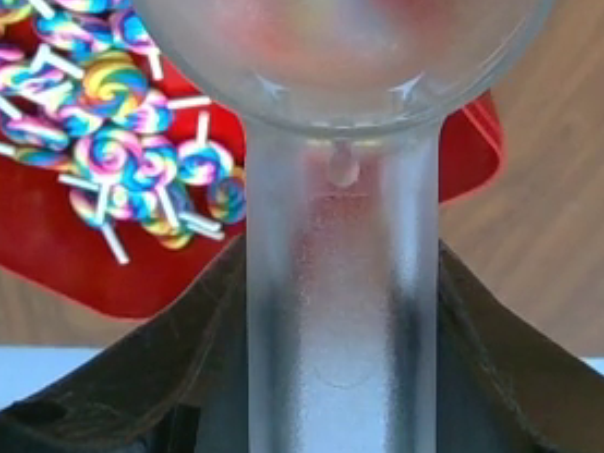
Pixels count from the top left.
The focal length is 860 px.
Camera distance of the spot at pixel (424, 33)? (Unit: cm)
Approximately 8.5 centimeters.
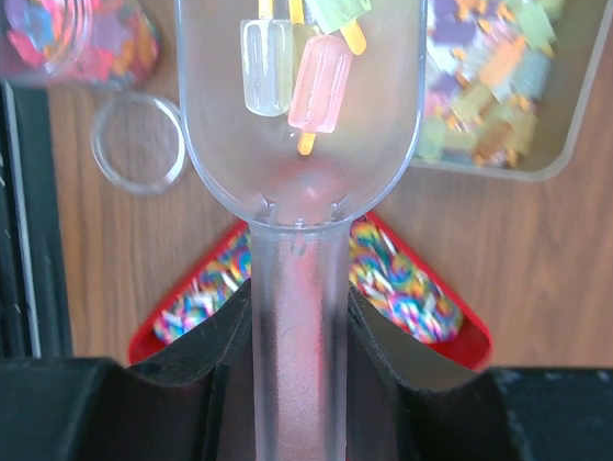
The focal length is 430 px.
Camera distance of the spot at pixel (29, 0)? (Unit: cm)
Approximately 17.6 centimeters.
